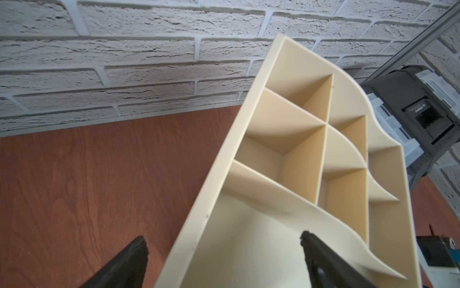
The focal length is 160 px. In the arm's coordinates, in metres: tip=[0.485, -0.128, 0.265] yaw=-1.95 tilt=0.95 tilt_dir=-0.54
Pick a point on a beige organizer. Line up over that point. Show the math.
Beige organizer: at (286, 120)
Going straight down, the gripper lands at: (198, 236)
Gap right in the picture ≈ 0.050 m
Gap up in the picture ≈ 0.081 m
Picture right, in the arm's axes = (cos(yaw), sin(yaw)) = (cos(-1.95), sin(-1.95)) = (-0.370, -0.929)
Picture up, in the arm's axes = (-sin(yaw), cos(yaw)) = (0.929, -0.370)
Move = gap right × picture right + gap up × picture up = 0.050 × (-0.370, -0.929) + 0.081 × (0.929, -0.370) = (0.057, -0.076) m
New position = tip + move = (0.485, -0.128) + (0.057, -0.076) = (0.542, -0.204) m
Distance to move = √(0.057² + (-0.076)²) = 0.095 m
Lined up before the move (within 0.02 m)? 0.095 ≥ 0.02, so no
